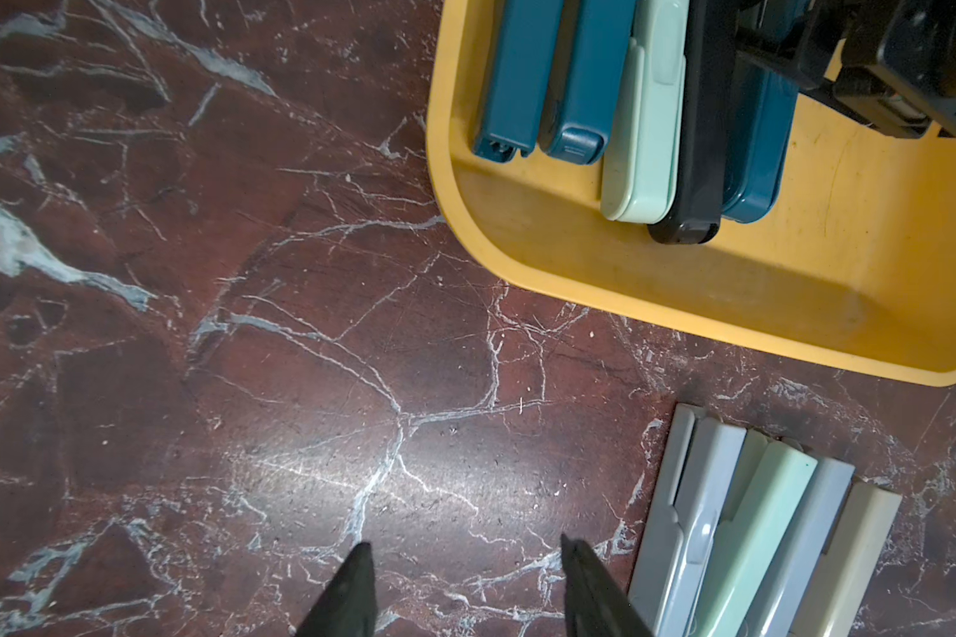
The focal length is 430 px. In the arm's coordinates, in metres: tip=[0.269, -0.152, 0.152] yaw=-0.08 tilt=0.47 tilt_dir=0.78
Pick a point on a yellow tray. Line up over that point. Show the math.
Yellow tray: pixel (871, 280)
Spot straight below the gripper: (386, 389)
Error right in the picture ≈ 0.340 m
Error up in the picture ≈ 0.048 m
Picture right, in the arm's axes = (cos(yaw), sin(yaw)) = (cos(-0.08), sin(-0.08)) = (0.997, -0.080)
Picture up, in the arm's axes = (-sin(yaw), cos(yaw)) = (0.080, 0.997)
Move = error right * picture right + error up * picture up = 0.340 * (0.997, -0.080) + 0.048 * (0.080, 0.997) = (0.343, 0.021) m
Goal = tip + move = (0.269, -0.152) + (0.343, 0.021) = (0.612, -0.131) m
Distance to move = sqrt(0.343^2 + 0.021^2) = 0.344 m
Lined up already (within 0.02 m)? 0.344 >= 0.02, so no
